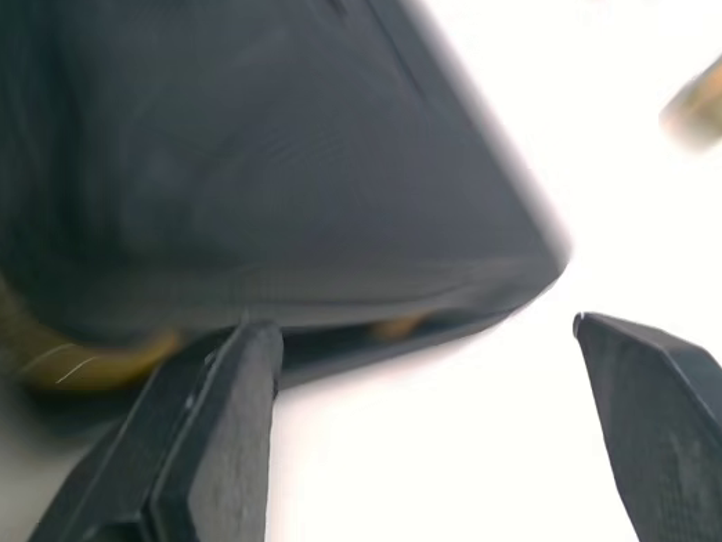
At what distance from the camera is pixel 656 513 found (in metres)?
0.07

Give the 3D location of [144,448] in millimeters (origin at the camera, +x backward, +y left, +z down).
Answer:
(-61, 24, 20)

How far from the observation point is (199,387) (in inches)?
2.72

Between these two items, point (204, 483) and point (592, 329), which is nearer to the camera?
point (204, 483)

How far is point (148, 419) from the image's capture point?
0.213 ft

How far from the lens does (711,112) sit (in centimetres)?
47.7

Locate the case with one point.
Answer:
[228, 126]

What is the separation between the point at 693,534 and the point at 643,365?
0.02 meters

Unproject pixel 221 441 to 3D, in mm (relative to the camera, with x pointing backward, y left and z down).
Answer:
(-65, 16, 20)

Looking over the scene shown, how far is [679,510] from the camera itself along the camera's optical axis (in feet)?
0.21

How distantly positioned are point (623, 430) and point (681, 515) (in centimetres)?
1.7

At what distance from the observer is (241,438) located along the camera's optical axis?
0.239 feet

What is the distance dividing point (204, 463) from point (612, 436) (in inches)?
2.53

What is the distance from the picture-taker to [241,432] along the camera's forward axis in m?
0.07

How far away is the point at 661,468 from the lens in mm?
69

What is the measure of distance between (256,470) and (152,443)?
0.02 meters
